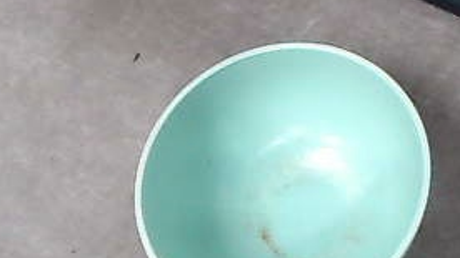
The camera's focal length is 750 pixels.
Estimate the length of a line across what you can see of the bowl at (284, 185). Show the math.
Actual size ~ 12.0 cm
Edge pixels: (135, 185), (430, 185)
Size in the image = 430 - 135 = 295 px
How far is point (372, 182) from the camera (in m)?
0.329
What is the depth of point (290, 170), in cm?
35.3
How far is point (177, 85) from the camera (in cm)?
39.7
